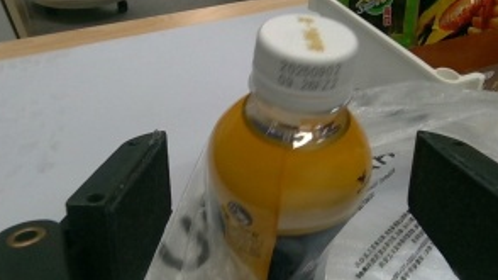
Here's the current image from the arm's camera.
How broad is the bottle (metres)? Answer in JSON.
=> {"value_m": 0.054}
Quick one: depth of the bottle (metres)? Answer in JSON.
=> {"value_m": 0.113}
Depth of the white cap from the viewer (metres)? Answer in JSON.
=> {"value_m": 0.101}
